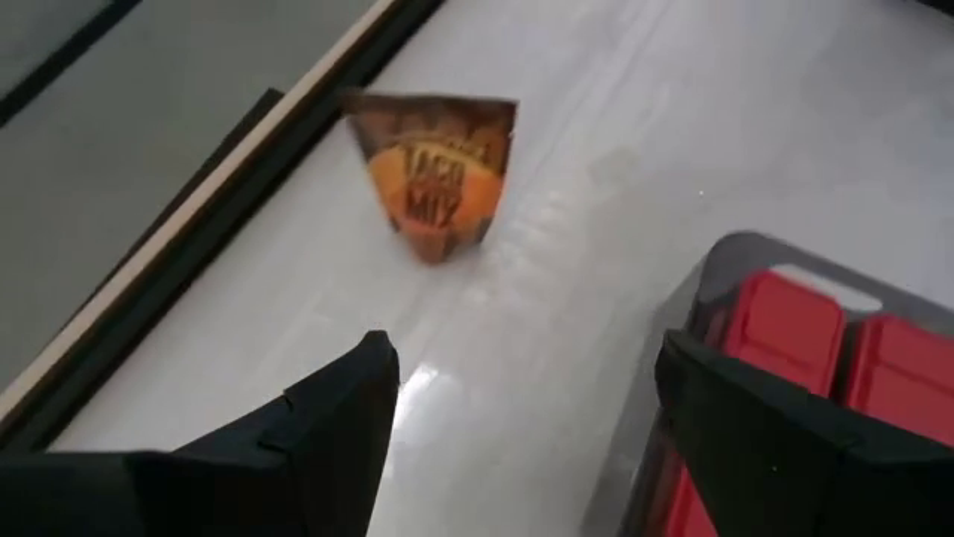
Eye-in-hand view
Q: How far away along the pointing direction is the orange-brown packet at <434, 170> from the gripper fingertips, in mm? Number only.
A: 144
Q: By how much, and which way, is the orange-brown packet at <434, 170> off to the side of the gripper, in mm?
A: left by 34
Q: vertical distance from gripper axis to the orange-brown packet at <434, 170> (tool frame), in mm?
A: up by 22
